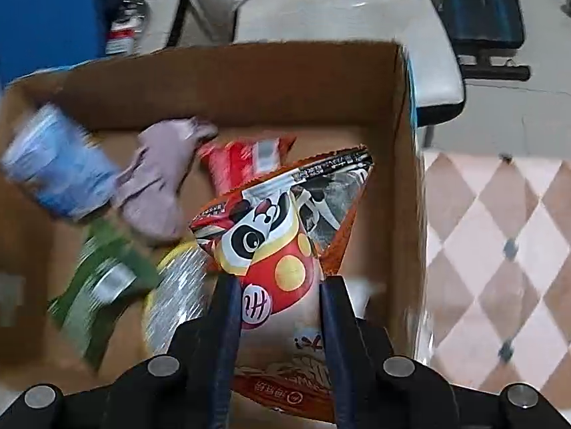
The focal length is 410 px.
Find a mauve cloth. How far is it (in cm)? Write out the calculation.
Position in the image: (159, 183)
Edge pixels: (142, 237), (178, 119)
Span in the image = √((178 - 142)² + (237 - 119)²) = 123 px
True span ≈ 10.8 cm
Distance from the camera = focal length × true span / span in the image = 410 × 10.8 / 123 = 36.0 cm
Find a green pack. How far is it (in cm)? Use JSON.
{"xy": [103, 283], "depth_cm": 30.5}
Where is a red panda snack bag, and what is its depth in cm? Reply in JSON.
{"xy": [283, 230], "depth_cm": 12.6}
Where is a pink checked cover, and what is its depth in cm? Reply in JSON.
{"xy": [549, 250], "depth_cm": 30.0}
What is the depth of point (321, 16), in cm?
81.7
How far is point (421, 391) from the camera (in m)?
0.066
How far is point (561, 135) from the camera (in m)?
1.052
